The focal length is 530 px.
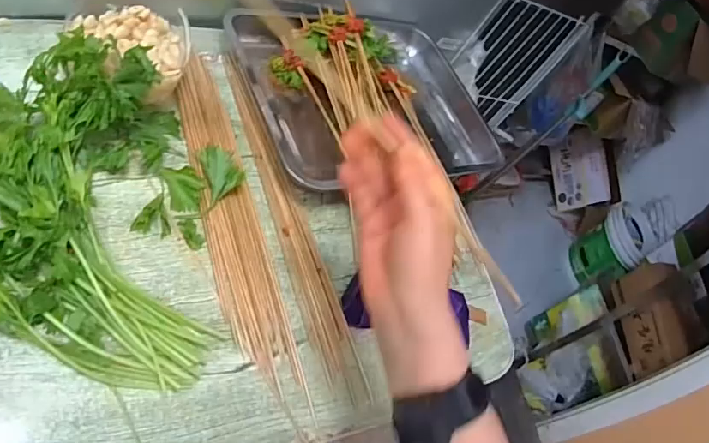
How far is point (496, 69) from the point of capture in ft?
3.603

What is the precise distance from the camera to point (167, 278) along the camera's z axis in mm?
470

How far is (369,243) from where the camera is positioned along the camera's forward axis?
0.400 meters

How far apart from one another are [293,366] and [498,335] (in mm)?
305

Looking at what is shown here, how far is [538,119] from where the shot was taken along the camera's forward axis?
179.7 centimetres

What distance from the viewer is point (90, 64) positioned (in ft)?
1.453

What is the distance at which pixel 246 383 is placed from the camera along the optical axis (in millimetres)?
462

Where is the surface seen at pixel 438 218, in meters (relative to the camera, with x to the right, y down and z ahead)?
(0.058, -0.002, 0.361)

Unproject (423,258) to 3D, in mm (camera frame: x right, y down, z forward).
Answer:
(48, 25, 357)

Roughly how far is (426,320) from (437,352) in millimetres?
25

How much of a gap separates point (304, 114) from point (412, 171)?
421 mm

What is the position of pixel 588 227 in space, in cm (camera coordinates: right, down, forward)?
(111.0, 4.8, 231.2)

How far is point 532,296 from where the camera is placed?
2045 mm

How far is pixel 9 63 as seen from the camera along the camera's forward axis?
47.6cm

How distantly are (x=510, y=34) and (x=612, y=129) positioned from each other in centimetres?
131.1

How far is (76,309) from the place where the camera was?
0.395 meters
